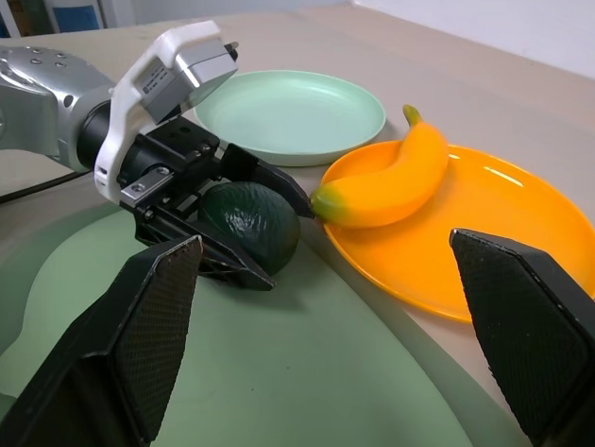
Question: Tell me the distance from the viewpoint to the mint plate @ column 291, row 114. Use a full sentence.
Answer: In camera coordinates, the mint plate @ column 291, row 114 has a depth of 39.9 centimeters.

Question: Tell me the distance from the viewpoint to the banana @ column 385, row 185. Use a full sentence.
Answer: In camera coordinates, the banana @ column 385, row 185 has a depth of 24.9 centimeters.

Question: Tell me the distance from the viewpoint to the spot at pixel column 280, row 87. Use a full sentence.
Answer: In camera coordinates, the spot at pixel column 280, row 87 has a depth of 44.4 centimeters.

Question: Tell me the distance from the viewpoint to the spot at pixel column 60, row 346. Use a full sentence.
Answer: In camera coordinates, the spot at pixel column 60, row 346 has a depth of 5.8 centimeters.

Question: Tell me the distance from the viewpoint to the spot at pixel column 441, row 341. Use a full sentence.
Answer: In camera coordinates, the spot at pixel column 441, row 341 has a depth of 20.5 centimeters.

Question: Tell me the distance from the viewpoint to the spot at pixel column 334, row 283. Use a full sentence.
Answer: In camera coordinates, the spot at pixel column 334, row 283 has a depth of 22.9 centimeters.

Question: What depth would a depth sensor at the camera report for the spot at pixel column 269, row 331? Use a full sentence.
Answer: The camera sees the spot at pixel column 269, row 331 at a depth of 20.4 centimeters.

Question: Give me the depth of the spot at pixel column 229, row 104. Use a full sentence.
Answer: From the lens, the spot at pixel column 229, row 104 is about 40.5 centimeters away.

